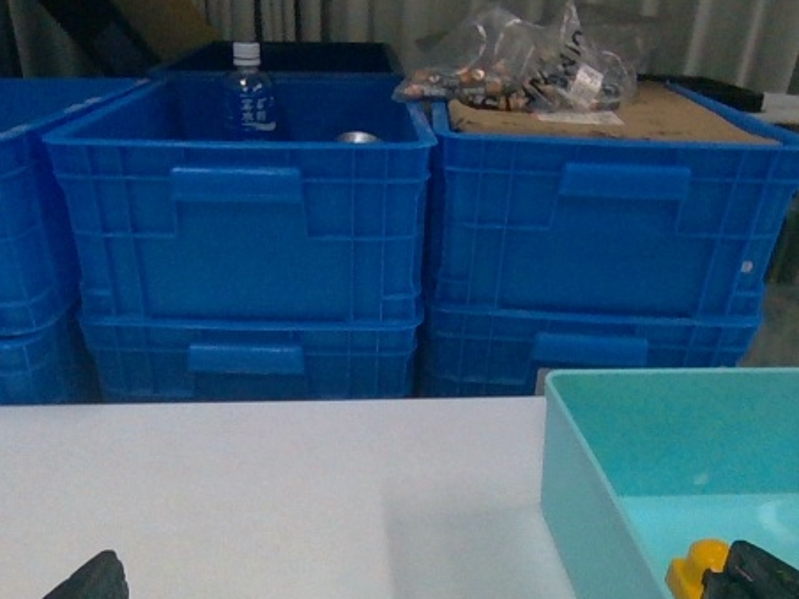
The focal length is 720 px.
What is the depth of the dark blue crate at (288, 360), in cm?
65.9
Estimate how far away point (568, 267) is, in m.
0.645
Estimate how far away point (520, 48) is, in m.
0.764
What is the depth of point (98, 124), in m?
0.638
